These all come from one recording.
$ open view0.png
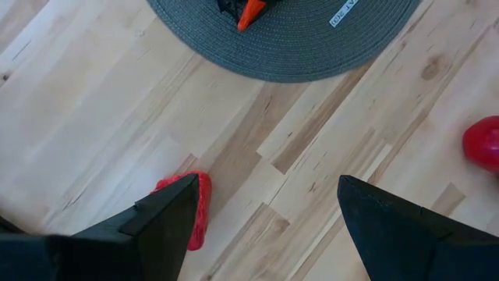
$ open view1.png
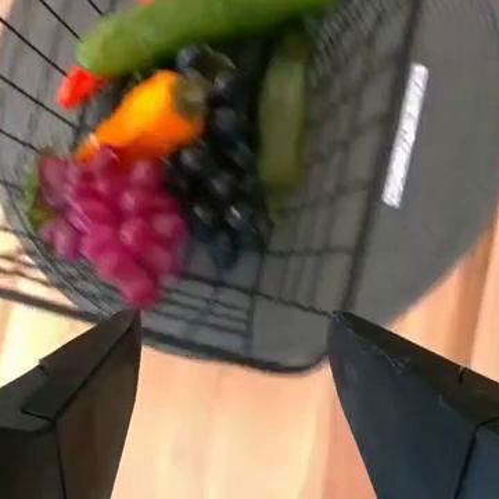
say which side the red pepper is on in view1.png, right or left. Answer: left
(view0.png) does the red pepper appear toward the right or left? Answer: right
